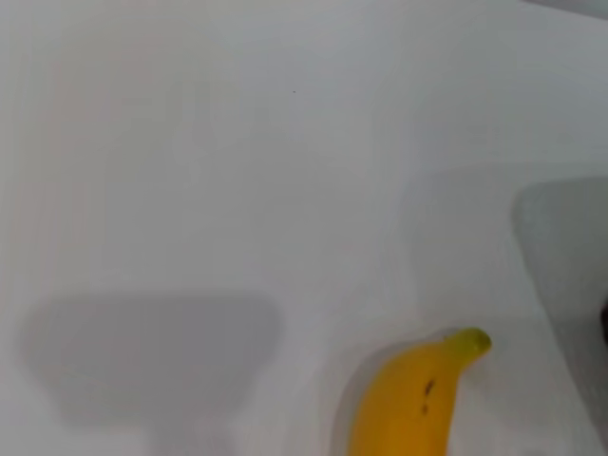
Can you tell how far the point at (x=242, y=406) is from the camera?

23.9cm.

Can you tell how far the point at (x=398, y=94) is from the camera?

35.3cm.

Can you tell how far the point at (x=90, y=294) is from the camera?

24.7cm.

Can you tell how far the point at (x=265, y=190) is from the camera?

29.5cm.

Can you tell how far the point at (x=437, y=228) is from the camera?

31.0cm.

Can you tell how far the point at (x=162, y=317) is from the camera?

24.9cm.

